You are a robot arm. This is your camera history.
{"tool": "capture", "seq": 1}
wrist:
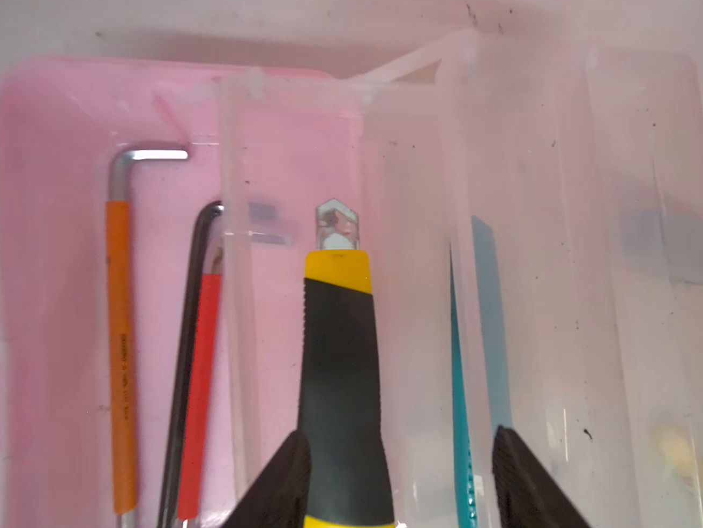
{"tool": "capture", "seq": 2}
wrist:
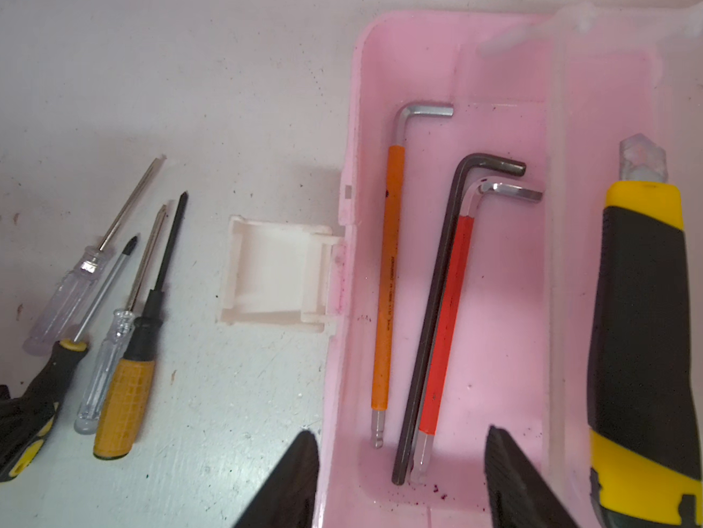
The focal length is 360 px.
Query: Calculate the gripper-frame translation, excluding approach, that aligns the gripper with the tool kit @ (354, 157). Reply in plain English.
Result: Aligning the claw with the tool kit @ (354, 157) in the tool frame takes 0.02 m left and 0.04 m up.
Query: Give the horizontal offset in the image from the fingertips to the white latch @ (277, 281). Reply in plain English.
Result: The left/right gap between the gripper fingers and the white latch @ (277, 281) measures 0.06 m left.
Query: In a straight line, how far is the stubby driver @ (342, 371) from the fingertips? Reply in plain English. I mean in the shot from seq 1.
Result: The gap between the jaw tips and the stubby driver @ (342, 371) is about 0.06 m.
